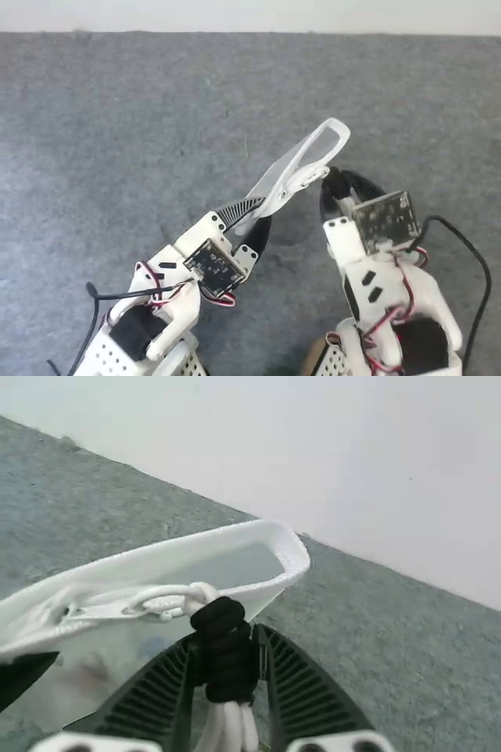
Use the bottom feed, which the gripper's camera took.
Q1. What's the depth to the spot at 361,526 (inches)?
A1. Around 18.9 inches.

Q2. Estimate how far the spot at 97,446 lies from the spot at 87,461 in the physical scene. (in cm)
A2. Around 4.2 centimeters.

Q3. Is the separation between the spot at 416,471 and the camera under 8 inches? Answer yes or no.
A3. No.

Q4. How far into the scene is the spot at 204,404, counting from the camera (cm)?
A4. Around 45.3 centimeters.

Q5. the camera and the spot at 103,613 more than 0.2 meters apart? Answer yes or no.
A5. No.

